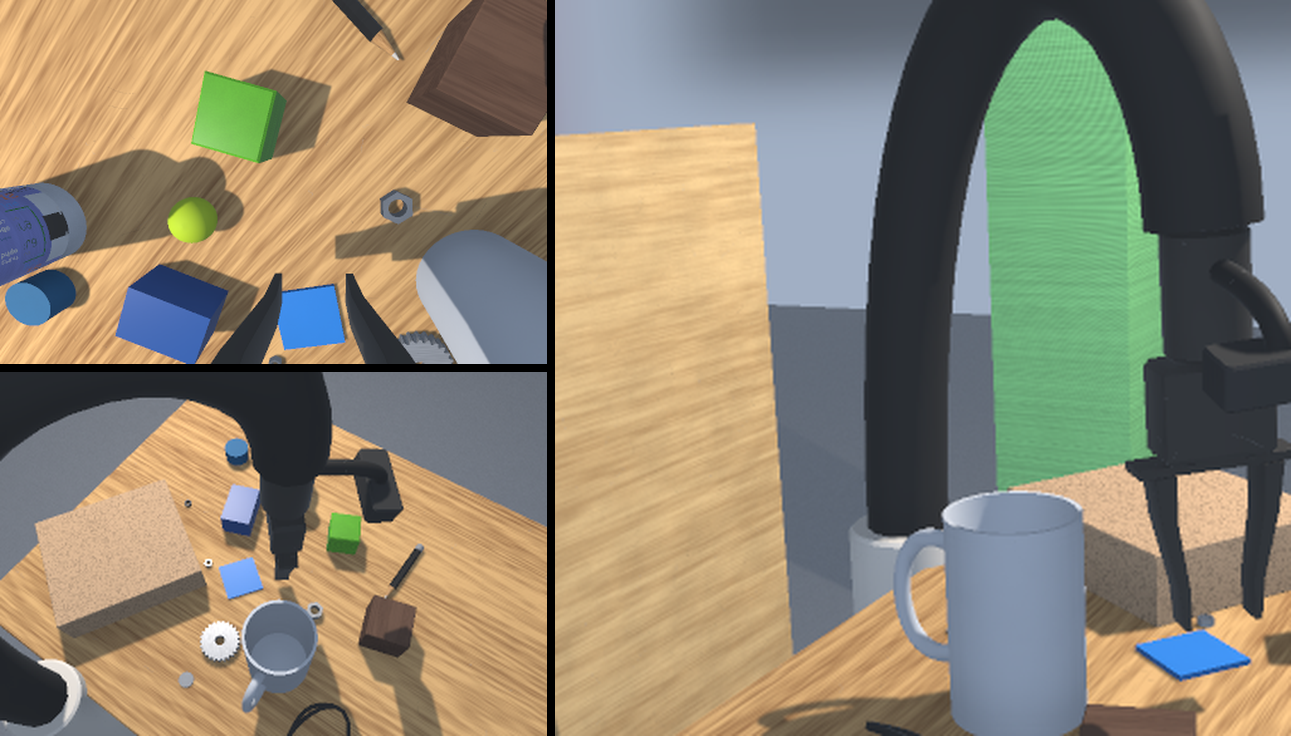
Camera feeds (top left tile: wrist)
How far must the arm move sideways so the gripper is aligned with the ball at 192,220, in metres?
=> It's 0.077 m to the left.
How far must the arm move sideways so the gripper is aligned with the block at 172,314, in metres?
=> It's 0.095 m to the left.
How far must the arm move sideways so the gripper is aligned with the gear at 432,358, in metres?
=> It's 0.088 m to the right.
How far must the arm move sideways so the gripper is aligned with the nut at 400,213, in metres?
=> It's 0.059 m to the right.
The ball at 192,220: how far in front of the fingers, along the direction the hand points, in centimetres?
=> 1.9 cm from the fingertips.
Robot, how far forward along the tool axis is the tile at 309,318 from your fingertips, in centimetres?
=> Something like 4.4 cm.
